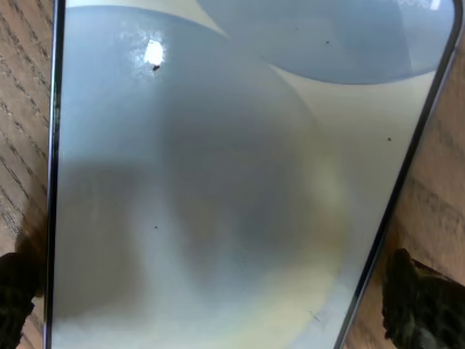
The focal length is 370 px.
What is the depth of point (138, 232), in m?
0.09
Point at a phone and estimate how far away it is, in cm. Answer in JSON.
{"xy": [235, 142], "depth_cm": 8.1}
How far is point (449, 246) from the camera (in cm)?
9.7
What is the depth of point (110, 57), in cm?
7.5
